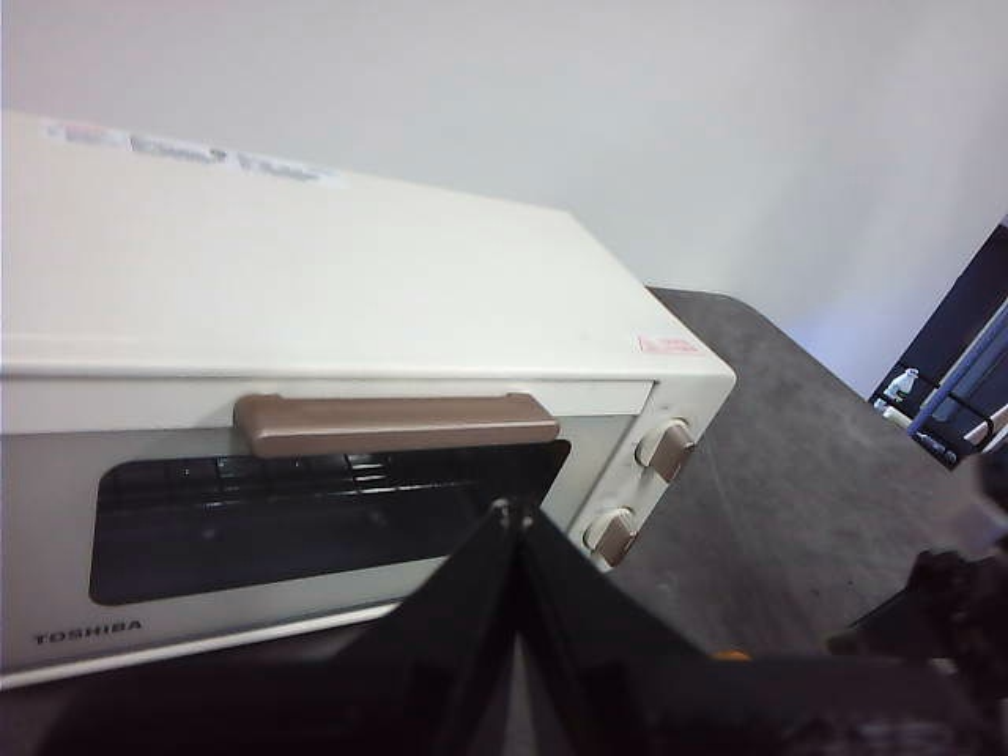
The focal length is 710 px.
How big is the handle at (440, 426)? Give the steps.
Real size: about 13.2 cm
Opposite edges: (237, 426), (558, 426)
Apparent size = 558 - 237 = 321 px
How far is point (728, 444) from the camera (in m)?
0.759
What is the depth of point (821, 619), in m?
0.584
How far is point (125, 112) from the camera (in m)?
0.619
